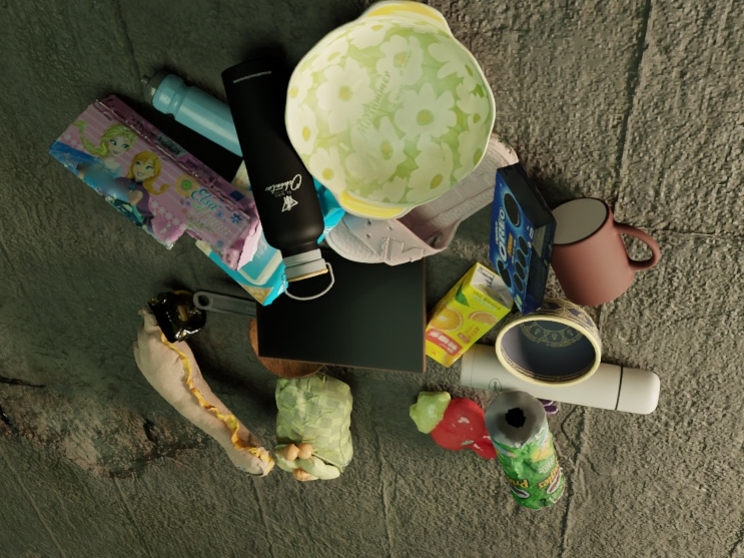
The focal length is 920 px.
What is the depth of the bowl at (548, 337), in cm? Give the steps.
Edges: (495, 343), (601, 343)
Actual size across the line of sight ≈ 11.8 cm
Size in pixels = 601 − 495 = 106 px
Depth = focal length × actual size / size in pixels = 920 × 11.8 / 106 = 102.4 cm
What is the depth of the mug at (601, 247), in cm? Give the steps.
Edges: (551, 253), (660, 253)
Actual size across the line of sight ≈ 10.7 cm
Size in pixels = 660 − 551 = 109 px
Depth = focal length × actual size / size in pixels = 920 × 10.7 / 109 = 90.3 cm
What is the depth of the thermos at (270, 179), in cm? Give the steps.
Edges: (252, 58), (313, 299)
Actual size across the line of sight ≈ 24.1 cm
Size in pixels = √((313 − 252)² + (299 − 58)²) = 249 px
Depth = focal length × actual size / size in pixels = 920 × 24.1 / 249 = 89.0 cm
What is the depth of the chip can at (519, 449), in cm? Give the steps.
Edges: (508, 390), (542, 507)
Actual size across the line of sight ≈ 15.0 cm
Size in pixels = √((542 − 508)² + (507 − 390)²) = 122 px
Depth = focal length × actual size / size in pixels = 920 × 15.0 / 122 = 113.1 cm
